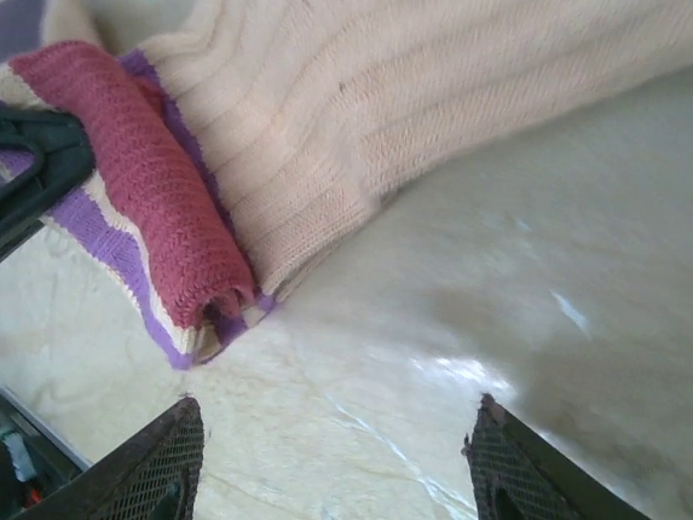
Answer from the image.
Input: whats closer to the camera the spot at pixel (12, 484) or the spot at pixel (301, 76)
Reply in plain English.
Output: Pretty sure it's the spot at pixel (301, 76).
Input: Distance of the spot at pixel (61, 34) from camera < 11 centimetres?
Output: no
Input: the depth at the spot at pixel (581, 27) (cm)? Reply in plain English.
Output: Depth: 8.7 centimetres.
Input: Measure the straight-line distance from the spot at pixel (266, 224) to the spot at pixel (61, 34). Measure in cm. Reply in plain English.
Output: I'd say 11.5 centimetres.
Input: How far into the scene is the spot at pixel (196, 9), counting from the camera (cm)? Reply in plain English.
Output: Estimated at 15.0 centimetres.
Input: need distance the spot at pixel (301, 76) to the spot at pixel (12, 484)
Measure in cm. Reply in plain English.
Output: It comes to 36.1 centimetres.
Input: Camera distance of the spot at pixel (427, 207) (cm)? Reply in plain English.
Output: Around 11.2 centimetres.
Input: In the actual world, the spot at pixel (581, 27) is how far from the spot at pixel (196, 9) (cm)? Reply in plain English.
Output: I get 11.6 centimetres.
